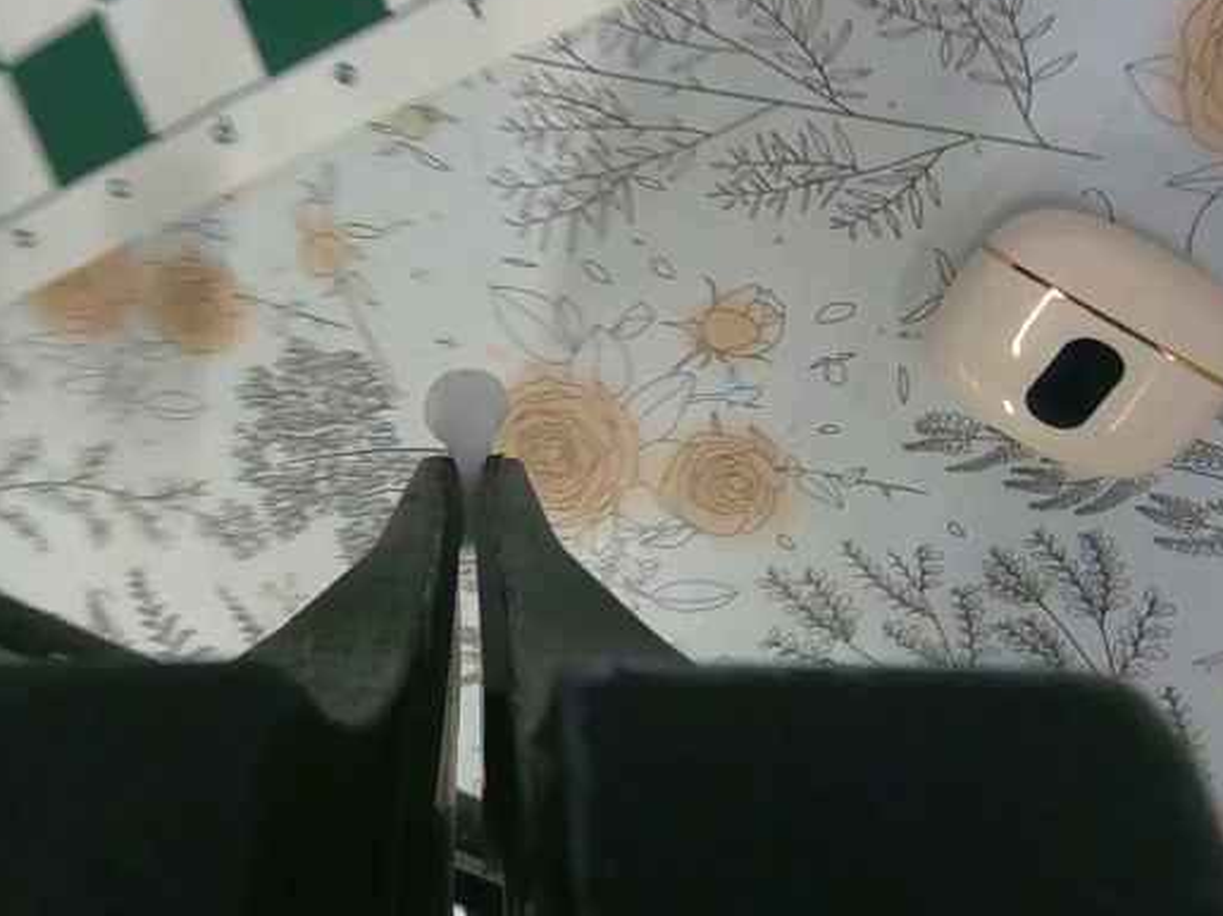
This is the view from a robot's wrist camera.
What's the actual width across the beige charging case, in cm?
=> Roughly 5.3 centimeters
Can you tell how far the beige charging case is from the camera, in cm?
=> Roughly 19.4 centimeters
